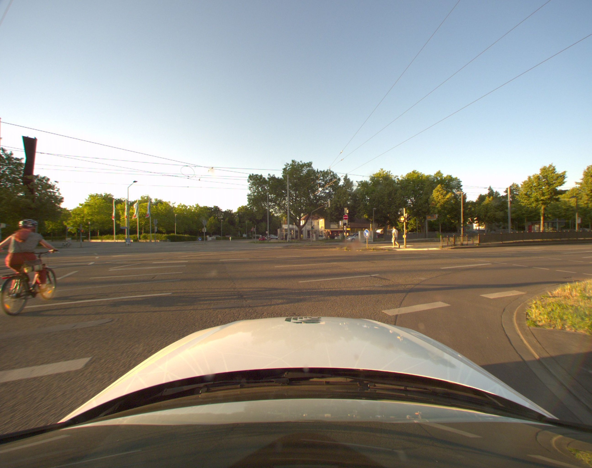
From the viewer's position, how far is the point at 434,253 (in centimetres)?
1270

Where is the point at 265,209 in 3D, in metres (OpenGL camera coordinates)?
(-7.66, 5.06, -48.50)

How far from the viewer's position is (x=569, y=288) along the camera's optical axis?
5.17m

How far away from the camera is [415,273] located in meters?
7.10

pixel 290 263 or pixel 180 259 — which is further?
pixel 180 259

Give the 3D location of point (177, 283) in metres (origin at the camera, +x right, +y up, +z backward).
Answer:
(-3.24, -1.34, -5.85)

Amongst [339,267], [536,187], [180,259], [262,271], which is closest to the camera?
[262,271]

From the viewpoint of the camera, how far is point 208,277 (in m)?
6.54

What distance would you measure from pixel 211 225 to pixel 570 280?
232 feet

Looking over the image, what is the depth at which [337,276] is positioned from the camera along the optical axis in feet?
22.3

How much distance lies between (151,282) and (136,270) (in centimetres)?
253

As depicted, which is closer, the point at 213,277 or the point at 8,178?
the point at 213,277

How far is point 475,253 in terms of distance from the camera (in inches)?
488

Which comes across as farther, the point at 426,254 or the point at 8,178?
the point at 8,178

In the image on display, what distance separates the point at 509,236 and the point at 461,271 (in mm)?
18456

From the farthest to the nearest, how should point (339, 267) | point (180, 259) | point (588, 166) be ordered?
point (588, 166) > point (180, 259) > point (339, 267)

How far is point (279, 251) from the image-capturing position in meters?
14.2

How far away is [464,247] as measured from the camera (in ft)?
52.8

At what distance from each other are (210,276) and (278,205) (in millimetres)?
44326

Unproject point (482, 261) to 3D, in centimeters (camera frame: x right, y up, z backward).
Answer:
(779, -124, -946)

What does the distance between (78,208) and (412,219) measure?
9980 cm

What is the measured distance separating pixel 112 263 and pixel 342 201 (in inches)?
1337

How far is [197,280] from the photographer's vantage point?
619 cm
